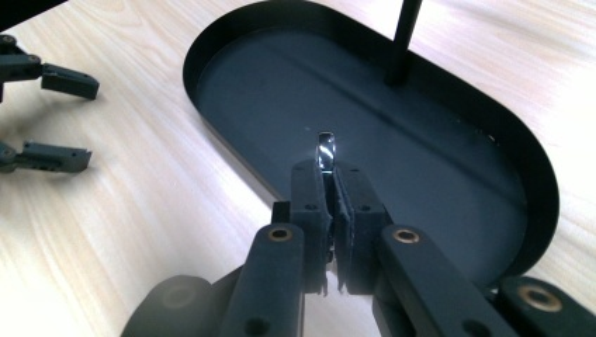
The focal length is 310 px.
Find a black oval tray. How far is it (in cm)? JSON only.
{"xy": [286, 63], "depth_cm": 28.5}
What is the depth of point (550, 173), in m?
0.184
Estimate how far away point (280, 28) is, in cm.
31.0
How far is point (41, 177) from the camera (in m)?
0.245
